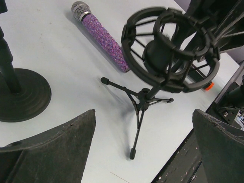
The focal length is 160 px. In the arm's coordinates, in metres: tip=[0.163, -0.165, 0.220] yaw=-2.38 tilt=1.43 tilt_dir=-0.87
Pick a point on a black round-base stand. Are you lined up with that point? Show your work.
Black round-base stand: pixel (15, 93)
Where the gripper would land if lowered straight down: (101, 154)
Offset right in the picture ≈ -0.172 m
Offset up in the picture ≈ 0.091 m
Picture right, in the arm's axes = (cos(yaw), sin(yaw)) = (cos(-2.38), sin(-2.38)) = (-0.724, -0.690)
Picture up, in the arm's axes = (-sin(yaw), cos(yaw)) = (0.690, -0.724)
Move = offset right × picture right + offset up × picture up = -0.172 × (-0.724, -0.690) + 0.091 × (0.690, -0.724) = (0.187, 0.053) m
Goal = tip + move = (0.163, -0.165) + (0.187, 0.053) = (0.350, -0.112) m
Length of the move = √(0.187² + 0.053²) = 0.194 m
Lined up (within 0.02 m)? 0.194 ≥ 0.02, so no
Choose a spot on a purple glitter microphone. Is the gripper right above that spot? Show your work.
Purple glitter microphone: pixel (101, 36)
Where the gripper would land if lowered straight down: (101, 154)
Offset right in the picture ≈ -0.045 m
Offset up in the picture ≈ 0.285 m
Picture right, in the arm's axes = (cos(yaw), sin(yaw)) = (cos(-2.38), sin(-2.38)) = (-0.724, -0.690)
Picture up, in the arm's axes = (-sin(yaw), cos(yaw)) = (0.690, -0.724)
Move = offset right × picture right + offset up × picture up = -0.045 × (-0.724, -0.690) + 0.285 × (0.690, -0.724) = (0.229, -0.175) m
Goal = tip + move = (0.163, -0.165) + (0.229, -0.175) = (0.392, -0.340) m
Length of the move = √(0.229² + (-0.175)²) = 0.288 m
Lined up (within 0.02 m)? 0.288 ≥ 0.02, so no
